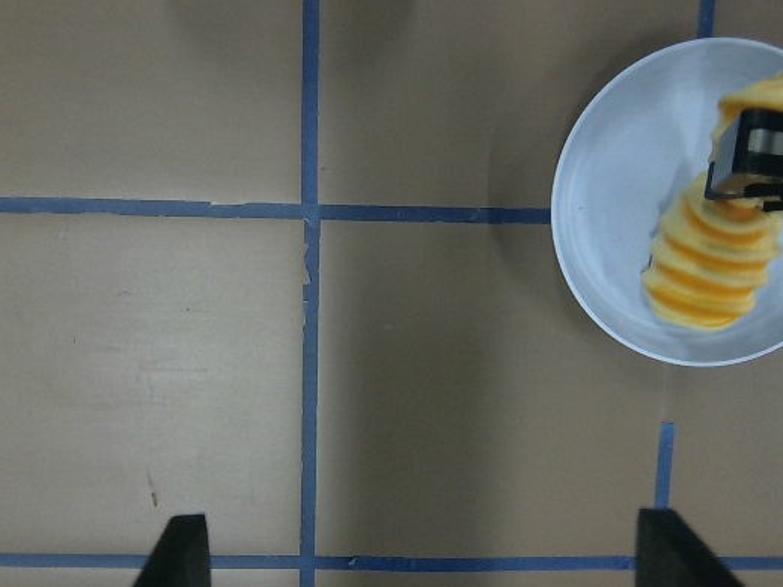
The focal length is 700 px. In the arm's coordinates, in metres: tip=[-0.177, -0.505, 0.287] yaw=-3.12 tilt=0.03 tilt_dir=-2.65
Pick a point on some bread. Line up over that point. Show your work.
Bread: pixel (712, 265)
Going straight down, the gripper lands at: (372, 319)
Error right in the image ≈ 0.201 m
Error up in the image ≈ 0.034 m
Image right, in the arm's axes = (cos(yaw), sin(yaw)) = (cos(-3.12), sin(-3.12)) = (-1.000, -0.022)
Image up, in the arm's axes = (-sin(yaw), cos(yaw)) = (0.022, -1.000)
Move = error right × image right + error up × image up = 0.201 × (-1.000, -0.022) + 0.034 × (0.022, -1.000) = (-0.200, -0.038) m
Target = tip + move = (-0.177, -0.505) + (-0.200, -0.038) = (-0.377, -0.543) m
Distance to move = √((-0.200)² + (-0.038)²) = 0.204 m
Lined up already (within 0.02 m)? 0.204 ≥ 0.02, so no
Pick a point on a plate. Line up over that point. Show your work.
Plate: pixel (601, 211)
Going straight down, the gripper lands at: (372, 319)
Error right in the image ≈ 0.147 m
Error up in the image ≈ 0.067 m
Image right, in the arm's axes = (cos(yaw), sin(yaw)) = (cos(-3.12), sin(-3.12)) = (-1.000, -0.022)
Image up, in the arm's axes = (-sin(yaw), cos(yaw)) = (0.022, -1.000)
Move = error right × image right + error up × image up = 0.147 × (-1.000, -0.022) + 0.067 × (0.022, -1.000) = (-0.146, -0.070) m
Target = tip + move = (-0.177, -0.505) + (-0.146, -0.070) = (-0.323, -0.575) m
Distance to move = √((-0.146)² + (-0.070)²) = 0.162 m
Lined up already (within 0.02 m)? 0.162 ≥ 0.02, so no
